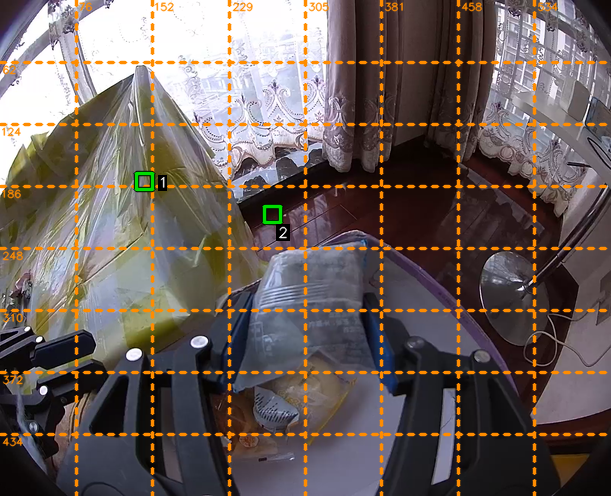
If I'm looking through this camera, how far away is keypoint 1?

19.2 cm.

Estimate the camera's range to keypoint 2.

109.6 cm.

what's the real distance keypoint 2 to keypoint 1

90.6 cm.

